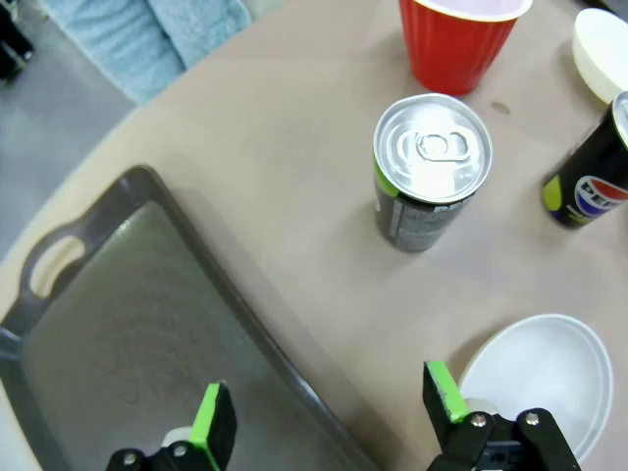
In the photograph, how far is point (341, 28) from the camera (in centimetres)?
29.5

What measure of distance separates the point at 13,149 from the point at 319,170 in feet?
5.98

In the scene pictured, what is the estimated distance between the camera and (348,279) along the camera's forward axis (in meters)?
0.24

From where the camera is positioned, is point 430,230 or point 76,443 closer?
point 430,230

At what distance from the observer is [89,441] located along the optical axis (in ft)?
0.79

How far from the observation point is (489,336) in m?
0.22

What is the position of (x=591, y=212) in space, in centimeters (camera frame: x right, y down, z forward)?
(18.4, -1.9, 18.5)

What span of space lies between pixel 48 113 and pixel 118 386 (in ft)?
5.34

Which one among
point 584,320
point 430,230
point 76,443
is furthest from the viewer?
point 76,443

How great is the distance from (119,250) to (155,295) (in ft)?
0.19

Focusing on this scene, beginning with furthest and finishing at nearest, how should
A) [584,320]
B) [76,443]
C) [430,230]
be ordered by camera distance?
[76,443] > [584,320] > [430,230]

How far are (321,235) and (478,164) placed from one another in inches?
5.36

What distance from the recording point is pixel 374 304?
23.7 centimetres

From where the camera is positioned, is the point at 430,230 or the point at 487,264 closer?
the point at 430,230

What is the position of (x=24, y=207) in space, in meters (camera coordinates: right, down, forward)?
(-1.226, -0.142, 1.146)

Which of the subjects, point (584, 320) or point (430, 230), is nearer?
point (430, 230)

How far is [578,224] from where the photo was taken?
21.1cm

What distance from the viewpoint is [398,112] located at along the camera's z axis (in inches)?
5.55

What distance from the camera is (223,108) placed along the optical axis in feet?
0.96

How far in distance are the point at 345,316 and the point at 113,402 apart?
0.688ft

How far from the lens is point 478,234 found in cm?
23.5

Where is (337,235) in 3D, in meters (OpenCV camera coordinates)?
(0.017, -0.004, 0.251)

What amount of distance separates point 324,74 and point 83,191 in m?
0.26
